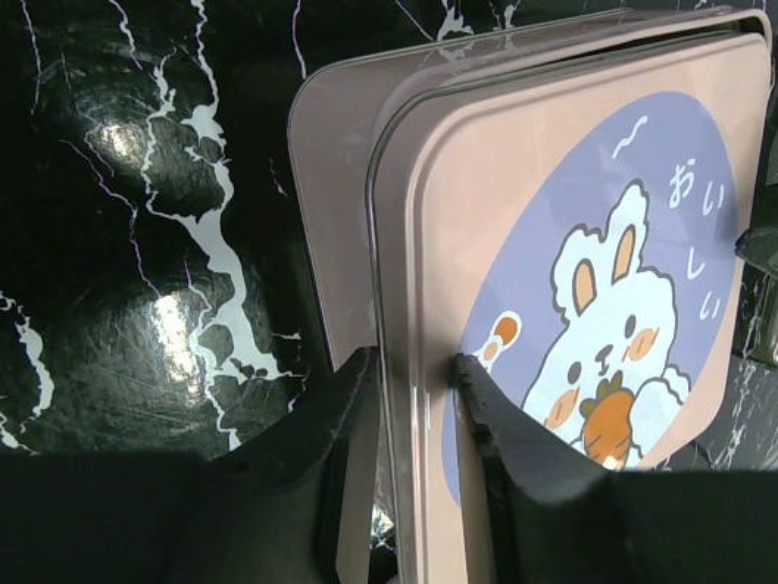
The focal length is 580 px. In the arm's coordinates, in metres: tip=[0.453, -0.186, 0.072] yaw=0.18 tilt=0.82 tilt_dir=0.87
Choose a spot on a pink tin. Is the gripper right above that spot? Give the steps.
Pink tin: pixel (338, 153)
Going straight down, the gripper lands at: (353, 325)
Gap right in the image ≈ -0.009 m
Gap up in the image ≈ 0.052 m
Image right, in the arm's axes = (cos(yaw), sin(yaw)) = (cos(0.18), sin(0.18)) = (0.984, 0.179)
Image up, in the arm's axes = (-sin(yaw), cos(yaw)) = (-0.179, 0.984)
Move = gap right × image right + gap up × image up = -0.009 × (0.984, 0.179) + 0.052 × (-0.179, 0.984) = (-0.018, 0.050) m
New position = tip + move = (0.453, -0.186) + (-0.018, 0.050) = (0.435, -0.136) m
Distance to move = √((-0.018)² + 0.050²) = 0.053 m
Lined up (within 0.02 m)? 0.053 ≥ 0.02, so no
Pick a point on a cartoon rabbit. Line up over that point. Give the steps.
Cartoon rabbit: pixel (608, 315)
Going straight down, the gripper lands at: (353, 325)
Gap right in the image ≈ 0.075 m
Gap up in the image ≈ -0.003 m
Image right, in the arm's axes = (cos(yaw), sin(yaw)) = (cos(0.18), sin(0.18)) = (0.984, 0.179)
Image up, in the arm's axes = (-sin(yaw), cos(yaw)) = (-0.179, 0.984)
Move = gap right × image right + gap up × image up = 0.075 × (0.984, 0.179) + (-0.003) × (-0.179, 0.984) = (0.074, 0.010) m
New position = tip + move = (0.453, -0.186) + (0.074, 0.010) = (0.527, -0.176) m
Distance to move = √(0.074² + 0.010²) = 0.075 m
Lined up before the move (within 0.02 m)? 0.075 ≥ 0.02, so no
